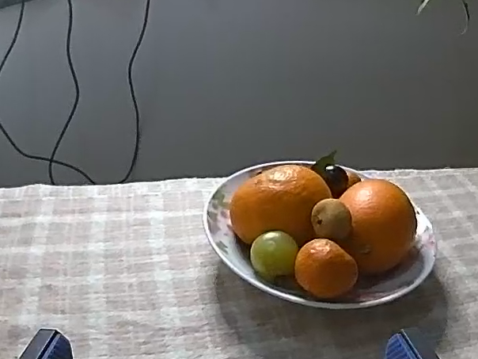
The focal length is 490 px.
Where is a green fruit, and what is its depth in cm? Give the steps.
Location: (274, 253)
Opposite edges: (267, 281), (277, 231)
Size in pixels = sqrt((277 - 267)^2 + (281 - 231)^2) = 51 px
Physical size: about 3.3 cm
Distance = focal length * physical size / size in pixels = 490 * 3.3 / 51 = 31.7 cm
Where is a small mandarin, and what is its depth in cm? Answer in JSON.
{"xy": [325, 268], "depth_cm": 28.4}
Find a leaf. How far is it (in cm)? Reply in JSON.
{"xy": [335, 177], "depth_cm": 36.7}
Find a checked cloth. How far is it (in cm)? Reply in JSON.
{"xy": [119, 312], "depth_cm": 31.8}
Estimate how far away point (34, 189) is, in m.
0.431
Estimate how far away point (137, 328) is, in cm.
30.7
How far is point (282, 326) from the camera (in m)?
0.318
